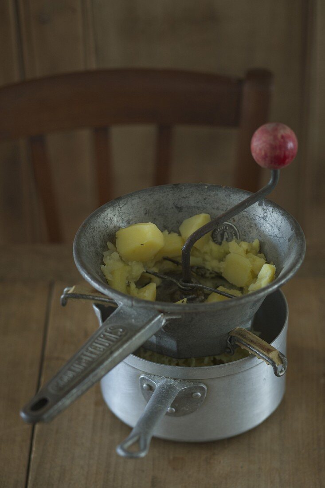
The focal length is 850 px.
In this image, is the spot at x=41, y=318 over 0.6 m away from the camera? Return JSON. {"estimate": true}
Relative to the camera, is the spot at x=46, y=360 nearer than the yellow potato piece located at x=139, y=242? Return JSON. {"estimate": false}
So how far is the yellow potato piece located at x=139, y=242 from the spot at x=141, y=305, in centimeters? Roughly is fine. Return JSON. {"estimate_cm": 12}
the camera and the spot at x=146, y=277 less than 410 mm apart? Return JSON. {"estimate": false}
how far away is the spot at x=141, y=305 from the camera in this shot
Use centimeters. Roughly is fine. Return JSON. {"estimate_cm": 69}
